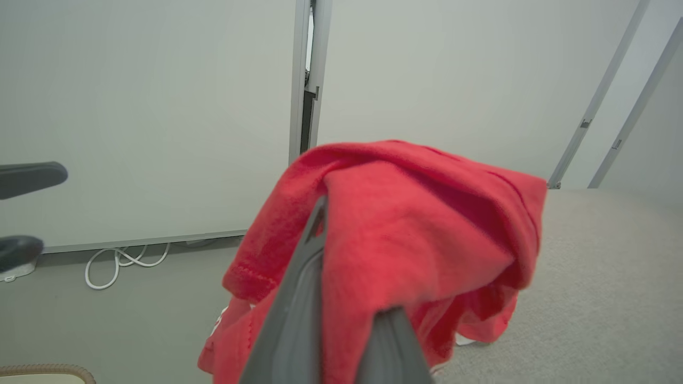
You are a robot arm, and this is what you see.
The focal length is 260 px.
Query: Is the camera more than 40cm away from point <137, 260>? Reply YES or NO.
Result: YES
Query: Estimate the camera's range to point <173, 173>. (in centimeters) Number only.
Result: 63.6
Query: Need depth of point <298, 40> from the camera. (in centimeters) Number only.
Result: 58.1
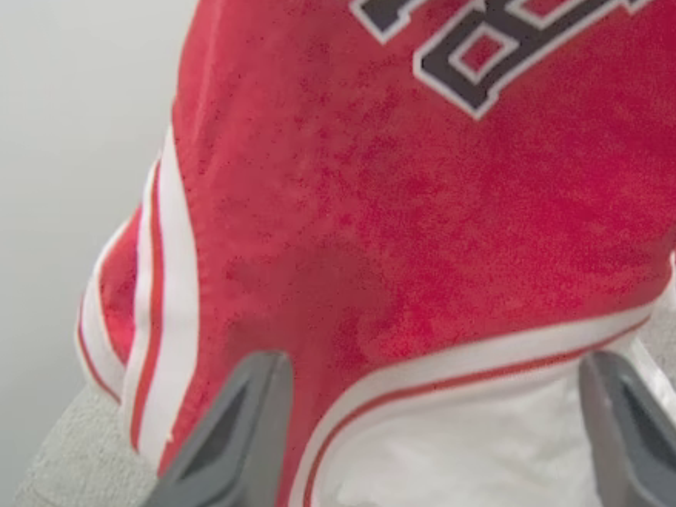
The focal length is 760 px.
Query: Is the camera more than 50cm away from point <159, 113>? Reply YES or NO.
Result: YES
Query: Estimate the camera's range to point <48, 293>. (in centimeters) Number only.
Result: 77.3
Query: Need depth of point <6, 250> from the camera. (in centimeters) Number only.
Result: 72.7
